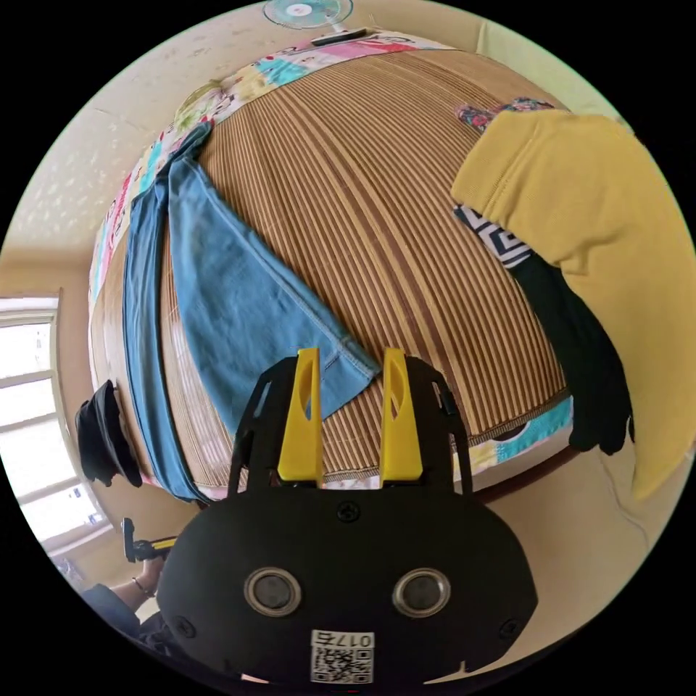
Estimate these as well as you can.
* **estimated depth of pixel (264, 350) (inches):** 8.5
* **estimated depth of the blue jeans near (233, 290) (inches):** 8.8
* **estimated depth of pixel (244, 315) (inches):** 8.7
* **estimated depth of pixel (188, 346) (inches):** 10.2
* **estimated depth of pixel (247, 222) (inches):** 8.8
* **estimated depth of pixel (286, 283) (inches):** 8.1
